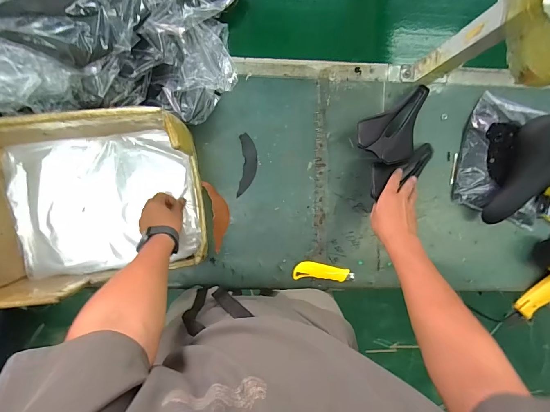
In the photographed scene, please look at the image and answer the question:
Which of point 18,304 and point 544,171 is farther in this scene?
point 544,171

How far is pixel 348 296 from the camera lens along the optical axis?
4.842ft

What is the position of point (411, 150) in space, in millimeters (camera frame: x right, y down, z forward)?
(297, -122, 701)

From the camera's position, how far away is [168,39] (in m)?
0.65

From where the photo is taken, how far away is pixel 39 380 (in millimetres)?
278

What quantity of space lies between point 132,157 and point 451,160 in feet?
2.42

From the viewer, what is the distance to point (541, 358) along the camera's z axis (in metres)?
1.53

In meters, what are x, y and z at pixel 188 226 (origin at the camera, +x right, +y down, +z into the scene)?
(-0.193, 0.046, 0.713)

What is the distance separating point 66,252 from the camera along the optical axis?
0.70 metres

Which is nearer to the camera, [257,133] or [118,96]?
[118,96]

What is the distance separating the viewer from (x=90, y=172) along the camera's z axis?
69.3cm

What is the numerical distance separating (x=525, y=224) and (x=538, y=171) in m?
0.15

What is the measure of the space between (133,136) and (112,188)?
12.3 centimetres

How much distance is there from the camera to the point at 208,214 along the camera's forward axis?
0.74m

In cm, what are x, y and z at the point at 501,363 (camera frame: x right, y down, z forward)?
(27.4, 19.1, 38.9)

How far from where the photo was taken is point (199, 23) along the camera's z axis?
2.240ft

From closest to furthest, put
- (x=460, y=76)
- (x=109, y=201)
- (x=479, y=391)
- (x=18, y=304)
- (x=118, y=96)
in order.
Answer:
(x=479, y=391)
(x=18, y=304)
(x=118, y=96)
(x=109, y=201)
(x=460, y=76)

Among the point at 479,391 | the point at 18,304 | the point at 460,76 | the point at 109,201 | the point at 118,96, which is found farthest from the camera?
the point at 460,76

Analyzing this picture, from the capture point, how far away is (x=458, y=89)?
0.75 meters

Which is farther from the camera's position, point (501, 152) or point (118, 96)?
point (501, 152)

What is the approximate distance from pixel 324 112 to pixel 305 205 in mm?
221

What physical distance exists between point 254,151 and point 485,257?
61.7cm

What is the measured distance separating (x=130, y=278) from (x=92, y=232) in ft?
1.17
